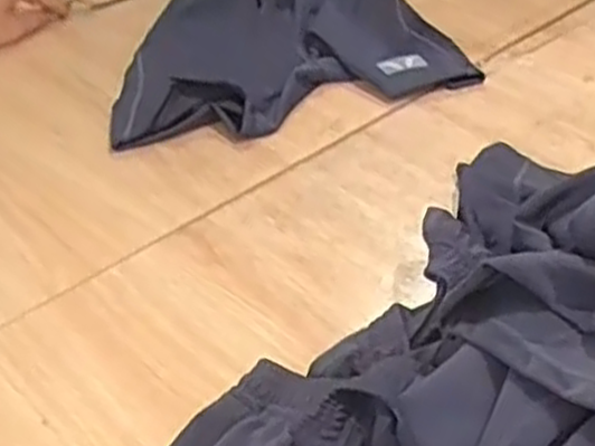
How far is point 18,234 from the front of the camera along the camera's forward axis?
818 mm

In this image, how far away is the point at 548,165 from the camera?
0.83 meters

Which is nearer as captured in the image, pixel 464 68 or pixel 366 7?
pixel 464 68

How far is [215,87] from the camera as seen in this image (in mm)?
927

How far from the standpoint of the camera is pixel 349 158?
873mm

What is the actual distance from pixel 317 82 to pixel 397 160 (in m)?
0.16

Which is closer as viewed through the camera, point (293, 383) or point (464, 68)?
point (293, 383)

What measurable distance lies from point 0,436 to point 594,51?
2.480ft

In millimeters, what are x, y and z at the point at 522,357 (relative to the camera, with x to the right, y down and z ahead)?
(121, 72, 448)

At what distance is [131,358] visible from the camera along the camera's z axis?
0.68m

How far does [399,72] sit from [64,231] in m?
0.40

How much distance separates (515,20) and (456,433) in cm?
74.6

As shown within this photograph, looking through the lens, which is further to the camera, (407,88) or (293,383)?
(407,88)

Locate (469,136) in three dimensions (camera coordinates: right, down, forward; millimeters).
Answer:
(178, -89, 881)

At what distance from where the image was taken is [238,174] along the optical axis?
0.87 m

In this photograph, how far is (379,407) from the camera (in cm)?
51.2

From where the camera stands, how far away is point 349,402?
20.36 inches

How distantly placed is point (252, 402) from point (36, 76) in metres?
0.57

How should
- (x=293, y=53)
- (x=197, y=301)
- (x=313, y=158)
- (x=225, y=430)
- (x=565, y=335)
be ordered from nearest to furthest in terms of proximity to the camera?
(x=565, y=335) → (x=225, y=430) → (x=197, y=301) → (x=313, y=158) → (x=293, y=53)

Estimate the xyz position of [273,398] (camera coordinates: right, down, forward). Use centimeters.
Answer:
(-1.7, 12.2, 58.6)

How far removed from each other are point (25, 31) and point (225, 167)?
1.310ft

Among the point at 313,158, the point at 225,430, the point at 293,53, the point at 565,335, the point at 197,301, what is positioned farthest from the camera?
the point at 293,53

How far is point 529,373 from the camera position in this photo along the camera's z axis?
17.20 inches
